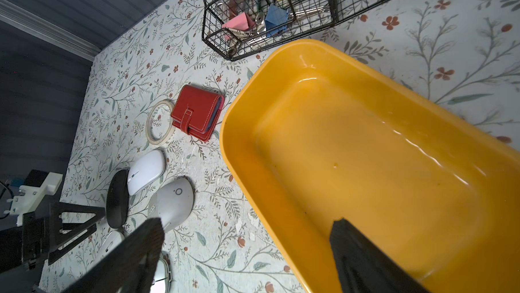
Sliding the black mouse straight sideways in the image until it meets the red leather wallet, which direction would it travel: left or right? Right.
Which way would you flick the red leather wallet, left or right from the camera's view, to shrink its gap to the black mouse? Left.
